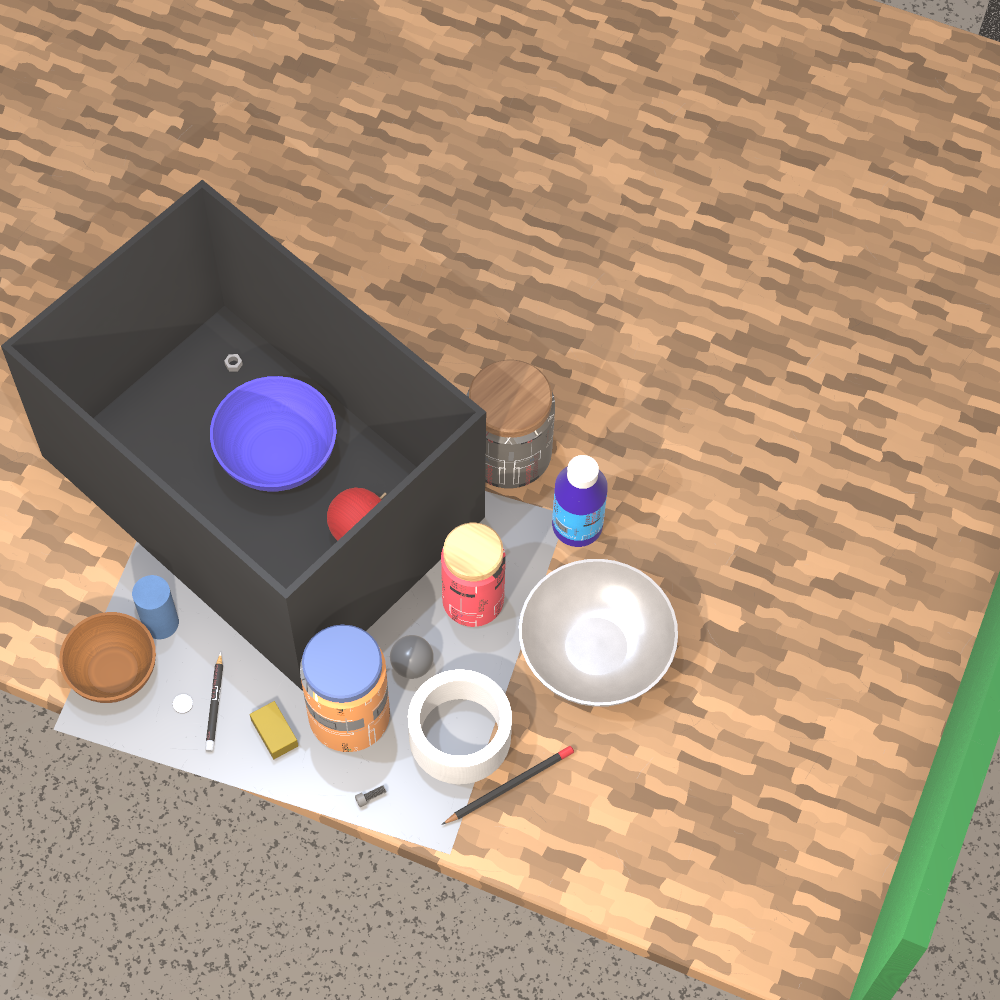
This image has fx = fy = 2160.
Question: please estimate depth for the spot at column 584, row 825
Answer in a sentence.
Answer: It's 6.7 ft away.

Question: For this image, determine the depth of the bolt at column 369, row 795. Tell me briefly.
Answer: Roughly 6.7 ft.

Question: Quick one: depth of the spot at column 313, row 362? Tell me briefly.
Answer: About 7.3 ft.

Question: What depth does the camera see the ball at column 411, row 656 at? Tell me briefly.
Answer: 6.8 ft, roughly.

Question: quick q: the spot at column 468, row 537 under 3 ft from the cam?
Answer: no

Question: From this vantage point, how far off is the block at column 274, row 730? Answer in a sentence.
Answer: I'd say 6.8 ft.

Question: What is the distance between the camera and the cylinder at column 155, row 606? Tell me briefly.
Answer: About 6.8 ft from the camera.

Question: Okay, the spot at column 161, row 907 versus the spot at column 87, row 449: which one's closer to the camera? Answer in a sentence.
Answer: It looks like the spot at column 87, row 449 is nearer.

